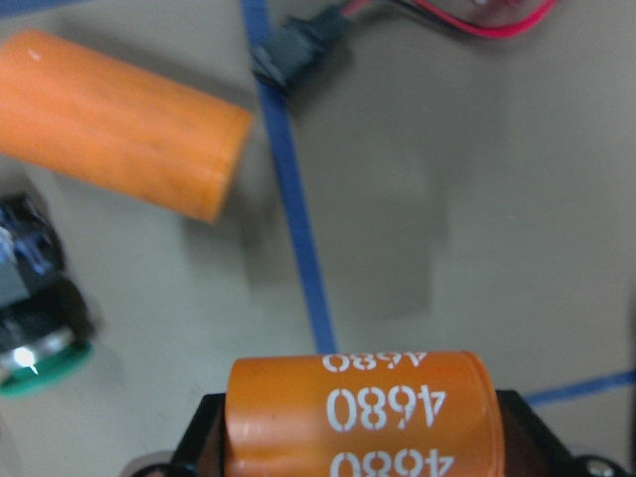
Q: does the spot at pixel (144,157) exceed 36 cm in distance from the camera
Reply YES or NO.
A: NO
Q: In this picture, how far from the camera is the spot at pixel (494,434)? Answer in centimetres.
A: 12.4 cm
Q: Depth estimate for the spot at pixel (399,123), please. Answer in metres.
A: 0.211 m
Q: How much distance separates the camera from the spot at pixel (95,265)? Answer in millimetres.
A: 219 mm
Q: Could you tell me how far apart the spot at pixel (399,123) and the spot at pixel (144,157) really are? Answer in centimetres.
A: 11.2 cm
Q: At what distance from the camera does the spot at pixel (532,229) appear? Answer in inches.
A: 9.1 in
